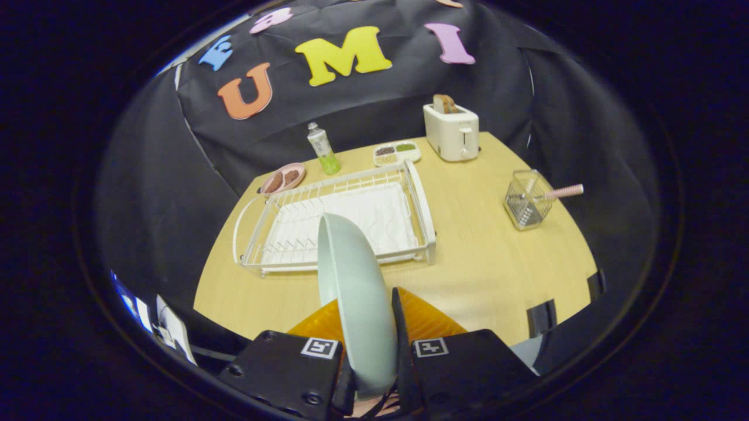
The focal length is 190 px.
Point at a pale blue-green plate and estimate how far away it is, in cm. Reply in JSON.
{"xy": [351, 280], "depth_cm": 9.5}
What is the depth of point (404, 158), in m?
0.593
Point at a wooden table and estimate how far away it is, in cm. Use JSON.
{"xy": [480, 275], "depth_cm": 27.9}
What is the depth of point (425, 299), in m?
0.269
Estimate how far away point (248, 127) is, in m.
0.634
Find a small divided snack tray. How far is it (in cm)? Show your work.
Pixel: (396, 153)
Opposite edges: (373, 156), (420, 150)
Span in pixels = √((420 - 373)² + (156 - 150)²) = 47 px
Real span ≈ 16.6 cm
Depth = focal length × real span / span in pixels = 190 × 16.6 / 47 = 67.1 cm
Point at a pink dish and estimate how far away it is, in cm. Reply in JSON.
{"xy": [283, 178], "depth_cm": 66.7}
